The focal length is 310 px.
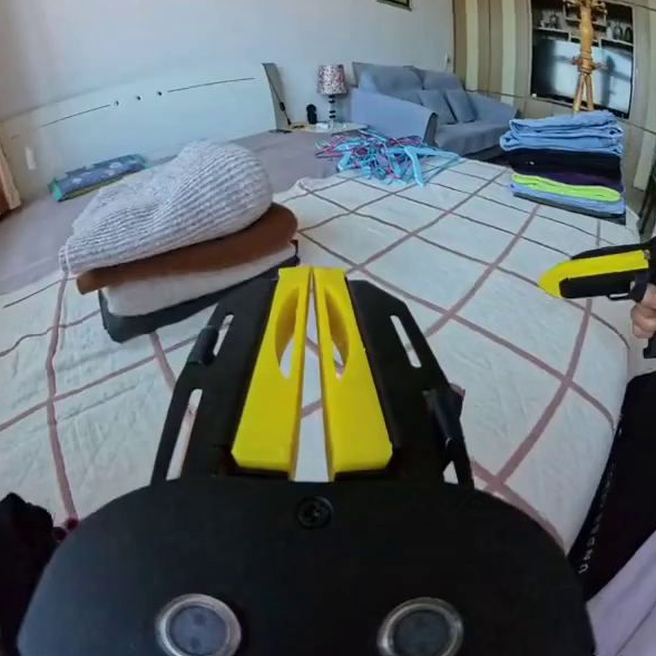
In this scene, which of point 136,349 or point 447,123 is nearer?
point 136,349

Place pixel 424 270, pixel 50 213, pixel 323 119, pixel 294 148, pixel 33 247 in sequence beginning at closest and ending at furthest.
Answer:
pixel 424 270 → pixel 33 247 → pixel 50 213 → pixel 294 148 → pixel 323 119

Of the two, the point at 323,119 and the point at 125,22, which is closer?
the point at 125,22

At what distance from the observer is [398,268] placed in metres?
0.655

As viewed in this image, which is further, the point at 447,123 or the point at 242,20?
the point at 447,123

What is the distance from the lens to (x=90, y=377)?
0.445 metres

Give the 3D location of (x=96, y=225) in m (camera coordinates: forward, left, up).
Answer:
(0.392, 0.369, 0.150)

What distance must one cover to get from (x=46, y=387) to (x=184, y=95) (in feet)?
7.904

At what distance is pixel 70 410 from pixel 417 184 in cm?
122.1

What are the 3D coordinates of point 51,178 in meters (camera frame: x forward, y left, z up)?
(1.487, 1.969, 0.980)

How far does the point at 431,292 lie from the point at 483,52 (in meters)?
4.987

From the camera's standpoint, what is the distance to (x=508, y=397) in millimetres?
406

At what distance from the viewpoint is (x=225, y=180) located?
459 millimetres

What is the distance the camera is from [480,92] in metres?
3.448

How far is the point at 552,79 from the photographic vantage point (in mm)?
2663

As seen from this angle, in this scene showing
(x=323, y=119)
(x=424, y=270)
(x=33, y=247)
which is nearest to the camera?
(x=424, y=270)

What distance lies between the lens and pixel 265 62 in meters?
2.027

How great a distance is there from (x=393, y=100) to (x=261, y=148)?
1398 millimetres

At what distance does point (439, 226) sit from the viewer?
801 millimetres

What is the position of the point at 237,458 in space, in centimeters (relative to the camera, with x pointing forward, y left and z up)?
(6.6, 2.0, -3.0)

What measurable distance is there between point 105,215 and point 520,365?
71.6cm

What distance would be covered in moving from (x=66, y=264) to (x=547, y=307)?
83.0 centimetres

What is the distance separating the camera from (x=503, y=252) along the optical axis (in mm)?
688
